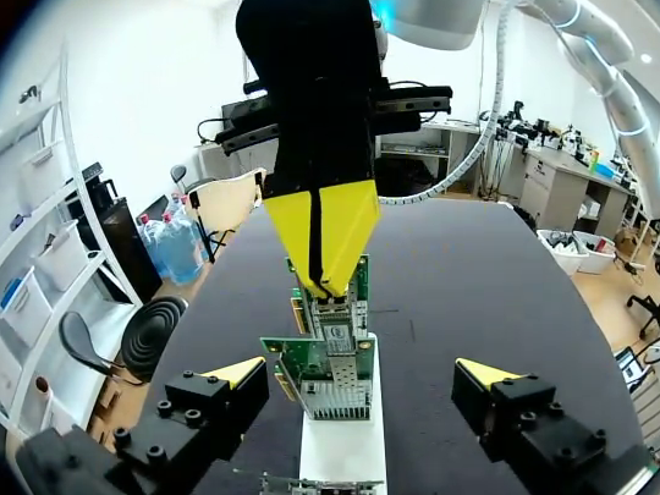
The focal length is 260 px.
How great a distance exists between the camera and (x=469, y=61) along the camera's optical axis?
1.98m

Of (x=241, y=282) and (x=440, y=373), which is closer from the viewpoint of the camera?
(x=440, y=373)

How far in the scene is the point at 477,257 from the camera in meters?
0.41

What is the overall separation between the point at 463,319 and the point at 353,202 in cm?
29.0

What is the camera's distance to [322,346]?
0.14 meters

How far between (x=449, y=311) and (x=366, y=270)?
190 millimetres

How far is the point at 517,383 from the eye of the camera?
6.3 centimetres

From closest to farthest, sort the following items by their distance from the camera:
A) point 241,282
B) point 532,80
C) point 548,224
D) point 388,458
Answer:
point 388,458 → point 241,282 → point 548,224 → point 532,80

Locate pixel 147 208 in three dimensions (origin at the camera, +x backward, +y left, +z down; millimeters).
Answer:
(-1848, 1631, -377)

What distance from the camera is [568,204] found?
1.28m

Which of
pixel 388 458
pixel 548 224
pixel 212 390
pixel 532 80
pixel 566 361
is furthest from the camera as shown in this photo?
pixel 532 80

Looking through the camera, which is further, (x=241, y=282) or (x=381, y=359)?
(x=241, y=282)

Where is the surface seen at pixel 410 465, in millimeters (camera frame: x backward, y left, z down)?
(-166, -68, 201)

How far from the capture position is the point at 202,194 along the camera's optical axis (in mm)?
1231

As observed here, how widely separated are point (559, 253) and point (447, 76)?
2.17m

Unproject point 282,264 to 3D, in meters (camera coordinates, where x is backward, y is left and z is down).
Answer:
(-0.440, 0.082, 0.029)

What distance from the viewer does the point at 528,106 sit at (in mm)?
1903

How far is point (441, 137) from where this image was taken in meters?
2.40

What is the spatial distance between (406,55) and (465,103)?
0.84 m

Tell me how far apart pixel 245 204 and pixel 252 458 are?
1378mm

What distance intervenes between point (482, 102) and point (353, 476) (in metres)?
3.24

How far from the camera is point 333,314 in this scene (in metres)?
0.12

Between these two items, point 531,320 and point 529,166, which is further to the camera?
point 529,166
